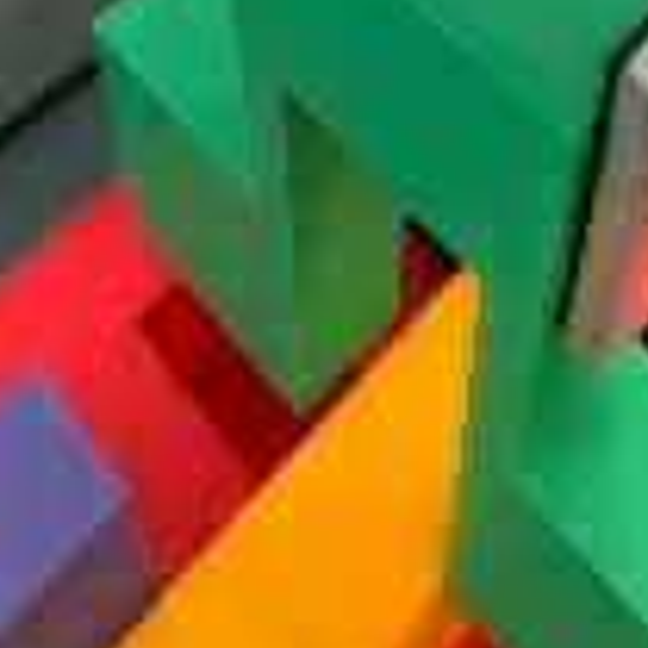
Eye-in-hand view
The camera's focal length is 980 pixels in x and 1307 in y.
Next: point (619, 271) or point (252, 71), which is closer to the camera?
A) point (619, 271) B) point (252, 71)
A) point (619, 271)
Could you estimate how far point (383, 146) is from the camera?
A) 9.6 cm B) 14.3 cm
B) 14.3 cm
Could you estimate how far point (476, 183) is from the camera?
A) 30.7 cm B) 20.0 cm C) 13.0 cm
C) 13.0 cm
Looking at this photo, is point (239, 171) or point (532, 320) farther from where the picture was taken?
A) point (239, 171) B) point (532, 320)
A) point (239, 171)
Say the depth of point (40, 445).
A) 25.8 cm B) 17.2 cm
B) 17.2 cm
